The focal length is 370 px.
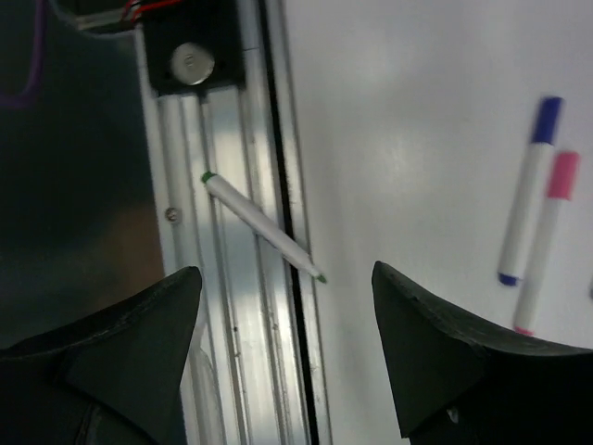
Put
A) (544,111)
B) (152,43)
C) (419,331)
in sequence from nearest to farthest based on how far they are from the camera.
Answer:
(419,331), (544,111), (152,43)

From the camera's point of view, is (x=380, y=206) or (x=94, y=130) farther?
(x=94, y=130)

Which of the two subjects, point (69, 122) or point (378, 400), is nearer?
point (378, 400)

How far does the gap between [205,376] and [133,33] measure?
0.823 feet

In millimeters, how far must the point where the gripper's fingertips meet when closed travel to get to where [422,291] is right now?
58

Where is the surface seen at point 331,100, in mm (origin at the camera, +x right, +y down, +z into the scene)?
(22, -85, 248)

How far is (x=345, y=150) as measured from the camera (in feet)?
0.812

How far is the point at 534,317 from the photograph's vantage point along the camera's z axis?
0.235 metres

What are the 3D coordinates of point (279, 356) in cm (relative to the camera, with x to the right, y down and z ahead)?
(-1.3, 9.1, 25.5)

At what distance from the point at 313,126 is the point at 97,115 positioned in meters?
0.159

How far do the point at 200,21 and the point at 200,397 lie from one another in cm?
26.2

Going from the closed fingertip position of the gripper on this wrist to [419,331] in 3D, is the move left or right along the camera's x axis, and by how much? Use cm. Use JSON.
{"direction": "right", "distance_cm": 3.6}

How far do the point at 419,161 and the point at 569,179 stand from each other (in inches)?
3.70

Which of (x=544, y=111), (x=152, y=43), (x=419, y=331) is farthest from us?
(x=152, y=43)

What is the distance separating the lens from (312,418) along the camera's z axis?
0.833 feet

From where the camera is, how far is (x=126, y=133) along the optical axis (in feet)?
0.864

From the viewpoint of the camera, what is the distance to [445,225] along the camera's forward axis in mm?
241

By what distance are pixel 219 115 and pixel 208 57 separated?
38 mm

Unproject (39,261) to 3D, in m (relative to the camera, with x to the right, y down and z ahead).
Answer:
(-0.198, 0.028, 0.277)

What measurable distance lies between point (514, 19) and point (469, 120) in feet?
0.231

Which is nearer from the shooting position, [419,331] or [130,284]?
[419,331]

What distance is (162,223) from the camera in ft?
0.857

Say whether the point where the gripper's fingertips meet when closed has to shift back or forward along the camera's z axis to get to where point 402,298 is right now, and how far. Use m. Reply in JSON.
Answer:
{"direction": "back", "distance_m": 0.044}

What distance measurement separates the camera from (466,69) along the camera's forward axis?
0.778 feet

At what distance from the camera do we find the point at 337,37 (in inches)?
9.71

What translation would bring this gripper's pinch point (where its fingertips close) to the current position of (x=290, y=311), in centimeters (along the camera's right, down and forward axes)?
(0.0, 4.0, 10.4)

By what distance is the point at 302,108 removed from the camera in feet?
0.822
